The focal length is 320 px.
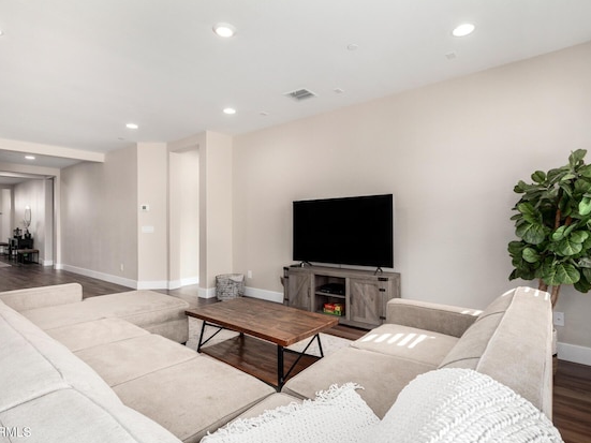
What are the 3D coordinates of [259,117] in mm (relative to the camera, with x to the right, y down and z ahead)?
(-508, -1451, 4527)

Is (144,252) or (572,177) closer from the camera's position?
(572,177)

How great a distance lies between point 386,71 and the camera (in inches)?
125

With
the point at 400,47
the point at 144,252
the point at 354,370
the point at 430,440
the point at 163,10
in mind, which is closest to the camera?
the point at 430,440

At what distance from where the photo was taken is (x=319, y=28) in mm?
2452

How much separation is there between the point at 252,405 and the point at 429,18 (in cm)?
270

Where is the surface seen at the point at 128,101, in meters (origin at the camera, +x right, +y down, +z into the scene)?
(-1.99, -1.43, 3.87)

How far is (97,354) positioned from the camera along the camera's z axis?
1794 millimetres

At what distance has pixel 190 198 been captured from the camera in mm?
6235

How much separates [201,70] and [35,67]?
4.91ft

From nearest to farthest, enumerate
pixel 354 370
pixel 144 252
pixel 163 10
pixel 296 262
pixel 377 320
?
pixel 354 370 → pixel 163 10 → pixel 377 320 → pixel 296 262 → pixel 144 252

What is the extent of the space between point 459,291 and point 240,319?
7.34ft

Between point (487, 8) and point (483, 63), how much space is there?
888 millimetres

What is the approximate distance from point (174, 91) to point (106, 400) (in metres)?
3.50

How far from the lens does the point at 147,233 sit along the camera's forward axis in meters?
5.93

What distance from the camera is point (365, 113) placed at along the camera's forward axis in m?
3.98

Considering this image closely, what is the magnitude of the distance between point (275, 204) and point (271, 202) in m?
0.07

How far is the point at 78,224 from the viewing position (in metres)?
7.57

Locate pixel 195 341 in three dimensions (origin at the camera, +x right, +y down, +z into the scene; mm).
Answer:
(-999, 1205, 3236)

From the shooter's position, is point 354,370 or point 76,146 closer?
point 354,370

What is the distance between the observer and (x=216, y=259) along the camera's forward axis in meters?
5.27

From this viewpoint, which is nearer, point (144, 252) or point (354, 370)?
point (354, 370)

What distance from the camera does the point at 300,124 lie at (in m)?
4.62
